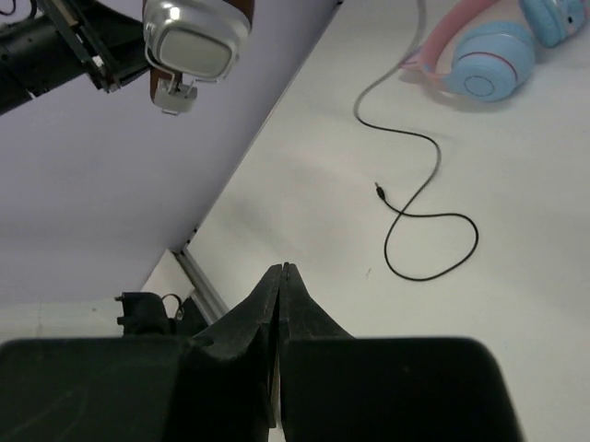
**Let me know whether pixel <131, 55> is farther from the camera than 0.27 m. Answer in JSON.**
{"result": true}

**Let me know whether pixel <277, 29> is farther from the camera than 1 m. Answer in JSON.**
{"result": false}

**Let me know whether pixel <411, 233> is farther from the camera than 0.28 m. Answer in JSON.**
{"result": true}

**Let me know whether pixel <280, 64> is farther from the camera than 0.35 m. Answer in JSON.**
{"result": true}

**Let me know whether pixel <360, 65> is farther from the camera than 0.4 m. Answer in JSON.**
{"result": true}

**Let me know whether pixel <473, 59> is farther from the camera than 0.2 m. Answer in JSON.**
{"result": true}

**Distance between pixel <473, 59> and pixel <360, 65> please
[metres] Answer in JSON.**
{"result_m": 0.273}

